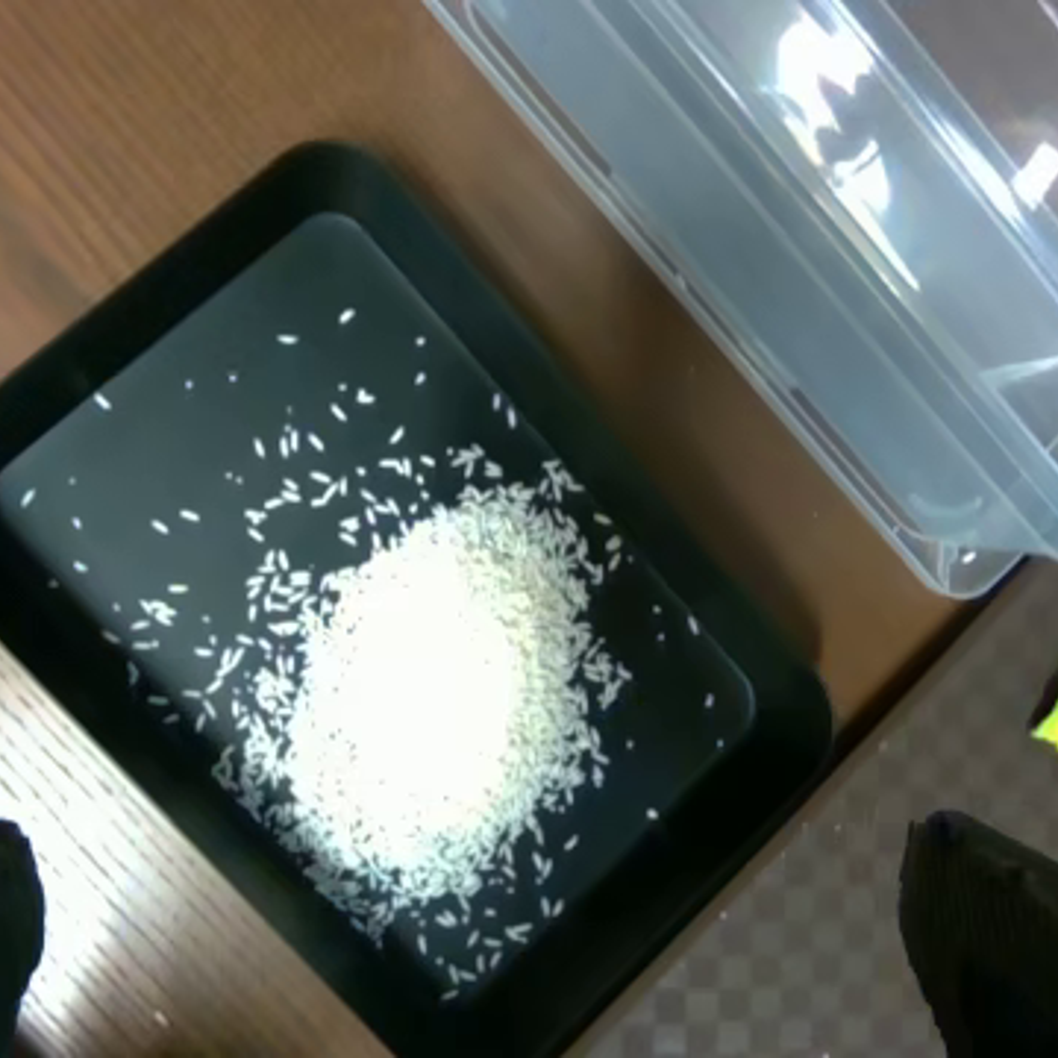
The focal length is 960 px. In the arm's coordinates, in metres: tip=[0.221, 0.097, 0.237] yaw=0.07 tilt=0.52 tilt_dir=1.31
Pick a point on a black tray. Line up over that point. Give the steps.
Black tray: pixel (107, 442)
Spot straight below the gripper: (334, 647)
Offset right in the picture ≈ -0.078 m
Offset up in the picture ≈ 0.071 m
Picture right, in the arm's axes = (cos(yaw), sin(yaw)) = (cos(0.07), sin(0.07)) = (0.998, 0.070)
Picture up, in the arm's axes = (-sin(yaw), cos(yaw)) = (-0.070, 0.998)
Move = offset right × picture right + offset up × picture up = -0.078 × (0.998, 0.070) + 0.071 × (-0.070, 0.998) = (-0.083, 0.065) m
New position = tip + move = (0.221, 0.097) + (-0.083, 0.065) = (0.138, 0.162) m
Length of the move = √((-0.083)² + 0.065²) = 0.105 m
Lined up before moving (within 0.02 m)? 0.105 ≥ 0.02, so no
